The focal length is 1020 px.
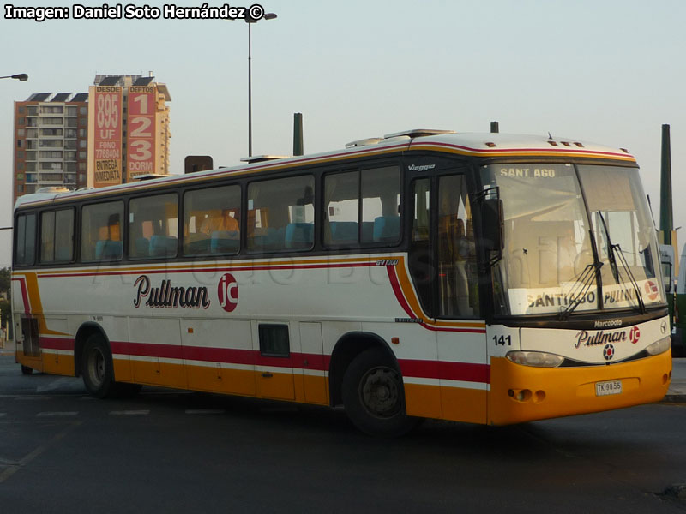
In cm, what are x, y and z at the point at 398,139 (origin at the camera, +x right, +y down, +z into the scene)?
(62, -131, 1135)

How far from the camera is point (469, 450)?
34.3 ft

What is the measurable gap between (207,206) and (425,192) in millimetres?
4207

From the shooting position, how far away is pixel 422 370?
1054cm

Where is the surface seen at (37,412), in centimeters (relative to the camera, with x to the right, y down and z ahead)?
(-427, 217, 1426)

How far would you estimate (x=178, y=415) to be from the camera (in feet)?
45.6

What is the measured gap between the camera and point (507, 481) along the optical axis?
8.68 metres

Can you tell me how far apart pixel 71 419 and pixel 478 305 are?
6.32 metres

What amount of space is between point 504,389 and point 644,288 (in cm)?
202

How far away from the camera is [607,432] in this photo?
38.4 feet

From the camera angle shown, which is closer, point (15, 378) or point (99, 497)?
point (99, 497)

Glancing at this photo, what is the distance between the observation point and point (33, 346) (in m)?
17.8

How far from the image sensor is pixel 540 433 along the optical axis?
11.6 meters

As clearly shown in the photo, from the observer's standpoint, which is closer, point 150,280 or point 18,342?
point 150,280

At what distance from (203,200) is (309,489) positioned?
649 centimetres

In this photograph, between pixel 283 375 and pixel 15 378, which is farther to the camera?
pixel 15 378

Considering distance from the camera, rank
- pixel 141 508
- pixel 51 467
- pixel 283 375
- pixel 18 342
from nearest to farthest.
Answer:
1. pixel 141 508
2. pixel 51 467
3. pixel 283 375
4. pixel 18 342

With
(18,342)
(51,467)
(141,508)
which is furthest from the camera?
(18,342)

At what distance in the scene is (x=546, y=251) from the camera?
9.87m

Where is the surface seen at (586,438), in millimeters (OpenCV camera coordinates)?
(2682, 2001, 11258)

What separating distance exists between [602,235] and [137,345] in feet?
25.7

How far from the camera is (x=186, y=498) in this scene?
26.3 feet

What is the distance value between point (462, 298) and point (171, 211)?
5832 millimetres
